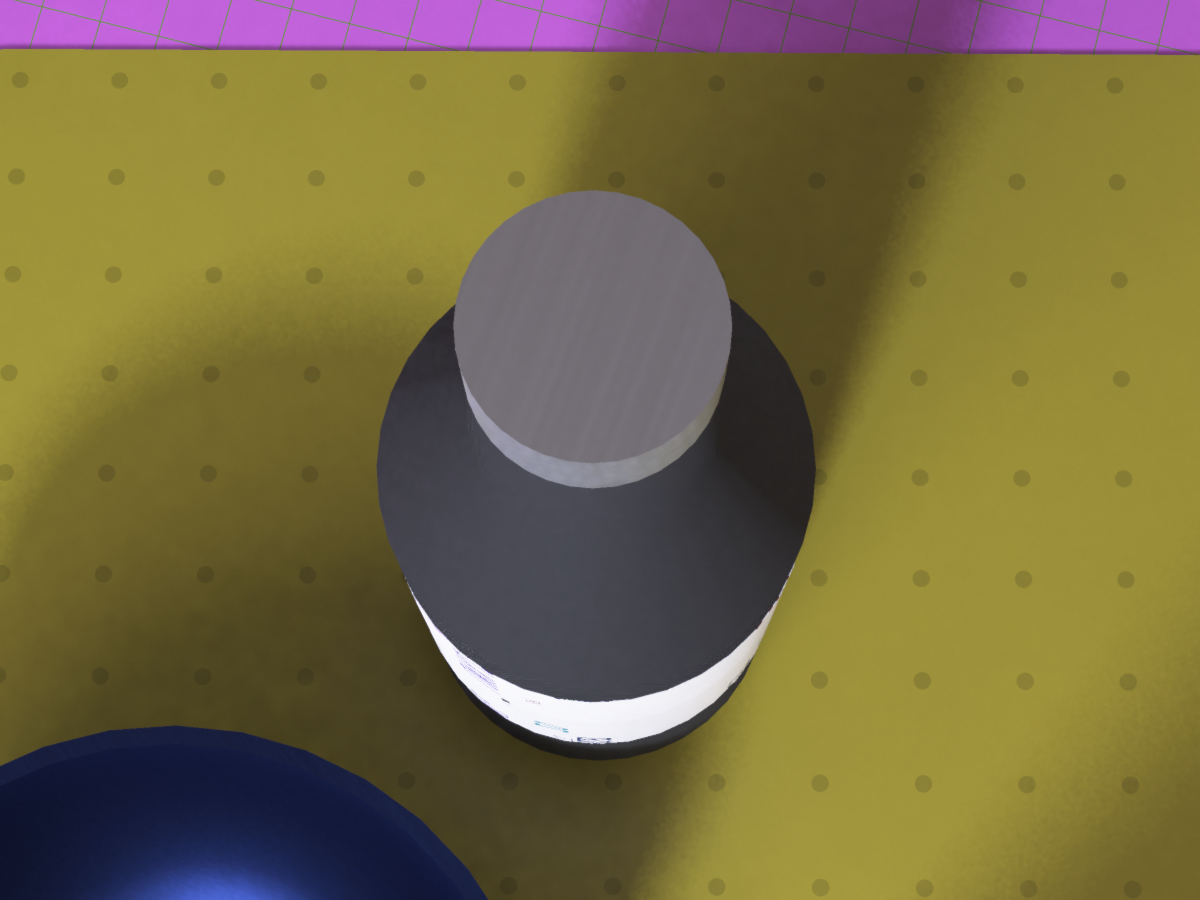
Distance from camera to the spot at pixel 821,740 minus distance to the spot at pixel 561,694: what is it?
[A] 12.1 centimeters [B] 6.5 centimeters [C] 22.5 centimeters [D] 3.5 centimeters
A
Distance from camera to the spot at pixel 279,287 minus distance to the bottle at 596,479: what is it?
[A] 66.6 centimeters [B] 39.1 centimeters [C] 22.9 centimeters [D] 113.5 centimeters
C
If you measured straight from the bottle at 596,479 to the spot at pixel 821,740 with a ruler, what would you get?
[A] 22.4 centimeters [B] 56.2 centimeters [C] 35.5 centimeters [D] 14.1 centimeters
A
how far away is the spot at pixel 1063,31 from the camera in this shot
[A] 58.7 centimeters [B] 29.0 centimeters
A
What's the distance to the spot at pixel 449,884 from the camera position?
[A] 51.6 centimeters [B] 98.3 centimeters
A
